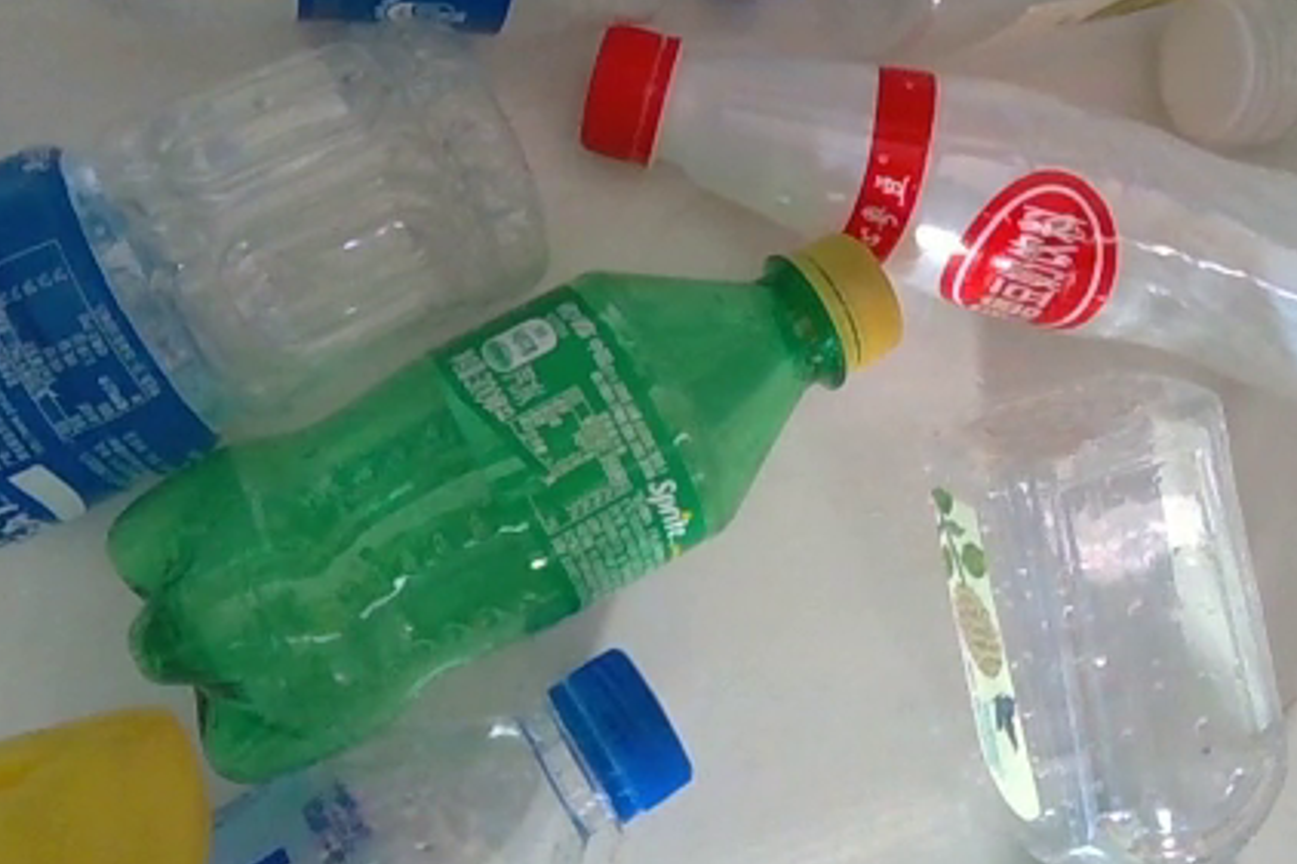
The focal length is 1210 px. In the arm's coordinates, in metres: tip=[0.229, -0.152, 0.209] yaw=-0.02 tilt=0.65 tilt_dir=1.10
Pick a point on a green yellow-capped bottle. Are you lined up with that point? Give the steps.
Green yellow-capped bottle: pixel (477, 511)
Going straight down, the gripper lands at: (565, 604)
Offset right in the picture: about -0.017 m
Offset up in the picture: about 0.018 m
Picture right, in the arm's axes = (cos(yaw), sin(yaw)) = (cos(-0.02), sin(-0.02)) = (1.000, -0.020)
Picture up, in the arm's axes = (-sin(yaw), cos(yaw)) = (0.020, 1.000)
Move = offset right * picture right + offset up * picture up = -0.017 * (1.000, -0.020) + 0.018 * (0.020, 1.000) = (-0.017, 0.018) m
Target = tip + move = (0.229, -0.152) + (-0.017, 0.018) = (0.212, -0.134) m
Distance to move = sqrt((-0.017)^2 + 0.018^2) = 0.025 m
Lined up (within 0.02 m)? 0.025 >= 0.02, so no
